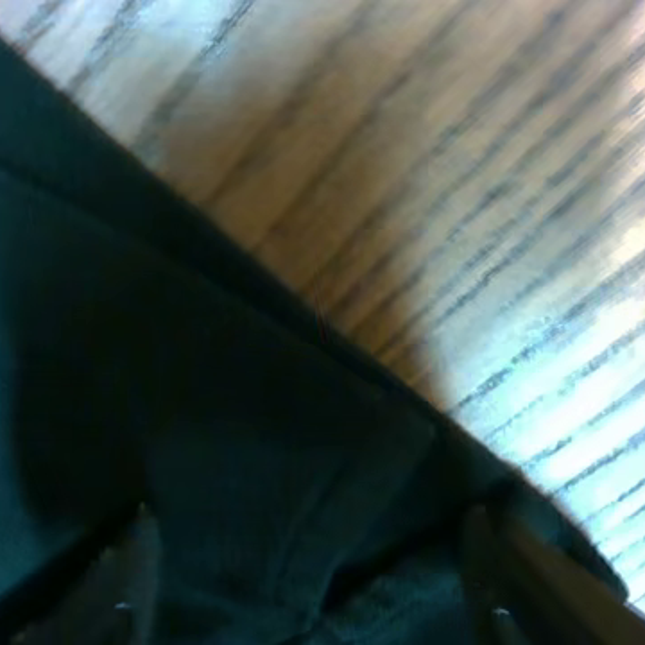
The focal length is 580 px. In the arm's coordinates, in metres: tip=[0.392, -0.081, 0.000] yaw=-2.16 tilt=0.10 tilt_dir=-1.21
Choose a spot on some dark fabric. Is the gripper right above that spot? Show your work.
Dark fabric: at (33, 364)
Where the gripper would land: (306, 527)
Gap right in the image ~ -0.041 m
Gap up in the image ~ 0.030 m
Image right, in the arm's axes = (cos(yaw), sin(yaw)) = (cos(-2.16), sin(-2.16)) = (-0.556, -0.831)
Image up, in the arm's axes = (-sin(yaw), cos(yaw)) = (0.831, -0.556)
Move = gap right * image right + gap up * image up = -0.041 * (-0.556, -0.831) + 0.030 * (0.831, -0.556) = (0.048, 0.017) m
Goal = tip + move = (0.392, -0.081) + (0.048, 0.017) = (0.440, -0.064) m
Distance to move = sqrt(0.048**2 + 0.017**2) = 0.051 m
Lined up (within 0.02 m)? 0.051 >= 0.02, so no
